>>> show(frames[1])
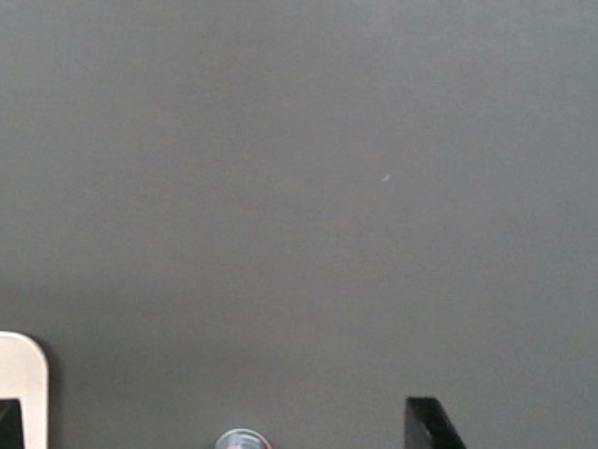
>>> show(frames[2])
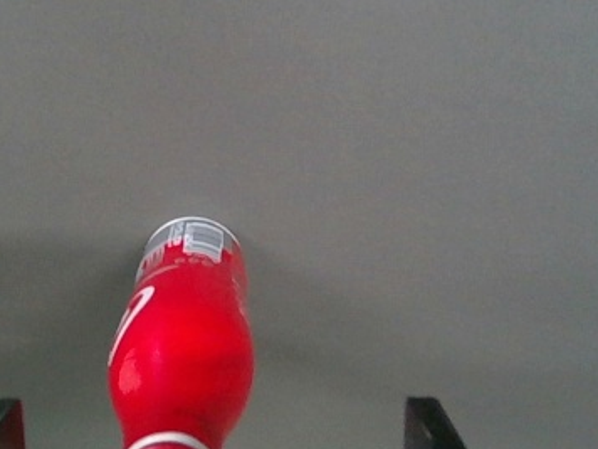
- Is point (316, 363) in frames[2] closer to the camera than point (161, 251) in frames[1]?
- yes
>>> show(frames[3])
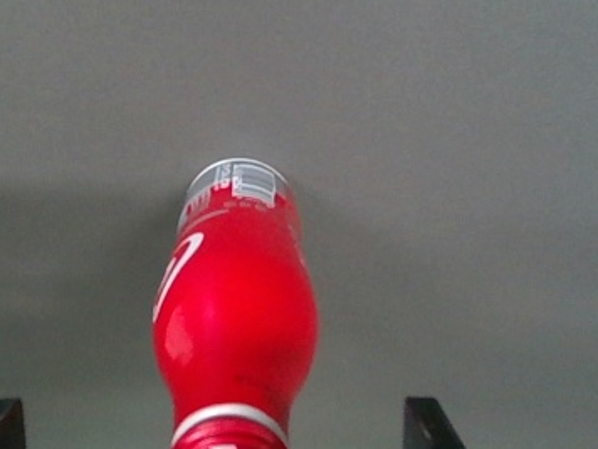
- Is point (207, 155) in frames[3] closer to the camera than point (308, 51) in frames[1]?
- yes
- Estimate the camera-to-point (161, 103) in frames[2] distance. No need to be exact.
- about 31 centimeters
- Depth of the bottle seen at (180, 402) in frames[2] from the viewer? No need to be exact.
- about 19 centimeters
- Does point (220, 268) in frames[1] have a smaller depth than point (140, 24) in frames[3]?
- no
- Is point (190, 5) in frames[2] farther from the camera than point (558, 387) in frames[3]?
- no
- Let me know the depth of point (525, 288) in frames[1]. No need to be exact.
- about 58 centimeters
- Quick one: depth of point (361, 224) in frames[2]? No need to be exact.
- about 34 centimeters
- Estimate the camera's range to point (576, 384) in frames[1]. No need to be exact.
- about 59 centimeters
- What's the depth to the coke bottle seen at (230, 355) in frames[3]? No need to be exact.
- about 16 centimeters
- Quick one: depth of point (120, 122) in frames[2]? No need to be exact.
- about 30 centimeters
